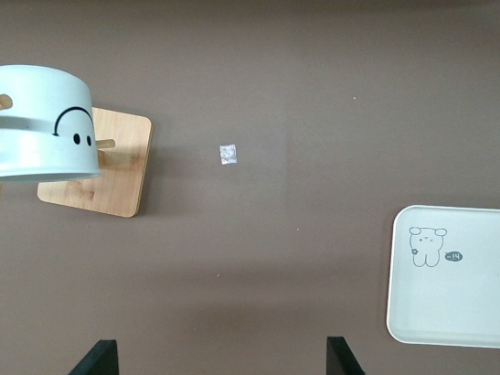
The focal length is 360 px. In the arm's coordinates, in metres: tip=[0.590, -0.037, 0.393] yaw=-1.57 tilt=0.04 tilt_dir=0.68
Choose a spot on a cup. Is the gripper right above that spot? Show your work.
Cup: pixel (39, 140)
Where the gripper would land: (247, 238)
Offset right in the image ≈ -0.156 m
Offset up in the image ≈ 0.116 m
Image right, in the arm's axes = (cos(yaw), sin(yaw)) = (cos(-1.57), sin(-1.57)) = (0.001, -1.000)
Image up, in the arm's axes = (-sin(yaw), cos(yaw)) = (1.000, 0.001)
Move = offset right × image right + offset up × image up = -0.156 × (0.001, -1.000) + 0.116 × (1.000, 0.001) = (0.116, 0.156) m
Goal = tip + move = (0.590, -0.037) + (0.116, 0.156) = (0.706, 0.119) m
Distance to move = √(0.116² + 0.156²) = 0.194 m
Lined up (within 0.02 m)? 0.194 ≥ 0.02, so no
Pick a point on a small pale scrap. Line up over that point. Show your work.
Small pale scrap: pixel (227, 151)
Where the gripper would land: (247, 238)
Offset right in the image ≈ -0.031 m
Offset up in the image ≈ 0.138 m
Image right, in the arm's axes = (cos(yaw), sin(yaw)) = (cos(-1.57), sin(-1.57)) = (0.001, -1.000)
Image up, in the arm's axes = (-sin(yaw), cos(yaw)) = (1.000, 0.001)
Move = offset right × image right + offset up × image up = -0.031 × (0.001, -1.000) + 0.138 × (1.000, 0.001) = (0.138, 0.031) m
Goal = tip + move = (0.590, -0.037) + (0.138, 0.031) = (0.728, -0.006) m
Distance to move = √(0.138² + 0.031²) = 0.141 m
Lined up before the move (within 0.02 m)? 0.141 ≥ 0.02, so no
